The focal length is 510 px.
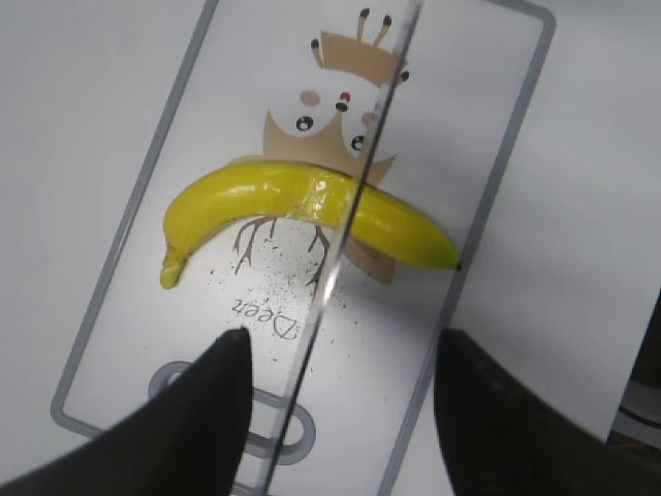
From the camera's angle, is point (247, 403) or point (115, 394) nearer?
point (247, 403)

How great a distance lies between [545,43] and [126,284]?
312mm

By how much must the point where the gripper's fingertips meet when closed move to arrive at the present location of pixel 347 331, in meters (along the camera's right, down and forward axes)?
(0.007, 0.031, 0.206)

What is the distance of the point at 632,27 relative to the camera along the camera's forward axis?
1.067 feet

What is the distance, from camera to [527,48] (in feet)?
1.074

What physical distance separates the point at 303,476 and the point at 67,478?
0.294 meters

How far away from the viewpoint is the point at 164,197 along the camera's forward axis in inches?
13.05

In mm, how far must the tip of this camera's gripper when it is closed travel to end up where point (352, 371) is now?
214

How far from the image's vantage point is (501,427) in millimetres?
79

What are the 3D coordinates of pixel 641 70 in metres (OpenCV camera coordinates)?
(0.196, -0.103, 0.325)

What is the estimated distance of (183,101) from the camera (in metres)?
0.332

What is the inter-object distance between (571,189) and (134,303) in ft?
0.956

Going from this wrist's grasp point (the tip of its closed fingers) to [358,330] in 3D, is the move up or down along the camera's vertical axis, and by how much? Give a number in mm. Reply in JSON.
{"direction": "down", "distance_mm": 30}

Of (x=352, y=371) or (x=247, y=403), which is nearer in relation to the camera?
(x=247, y=403)

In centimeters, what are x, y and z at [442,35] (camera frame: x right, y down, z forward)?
(7.0, -12.7, 32.9)

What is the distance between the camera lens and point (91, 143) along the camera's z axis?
0.337m

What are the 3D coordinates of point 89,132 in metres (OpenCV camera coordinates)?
(-0.162, -0.066, 0.338)

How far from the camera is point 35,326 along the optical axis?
0.338 metres

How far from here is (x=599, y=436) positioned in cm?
32.7

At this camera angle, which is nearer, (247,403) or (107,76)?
(247,403)

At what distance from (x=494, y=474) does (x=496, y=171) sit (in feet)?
0.887

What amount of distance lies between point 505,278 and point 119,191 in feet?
0.850

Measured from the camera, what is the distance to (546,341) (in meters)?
0.329

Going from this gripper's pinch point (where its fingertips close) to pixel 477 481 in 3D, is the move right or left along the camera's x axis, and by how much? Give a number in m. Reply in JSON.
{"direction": "right", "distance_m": 0.023}

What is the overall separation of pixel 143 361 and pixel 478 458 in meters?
0.287
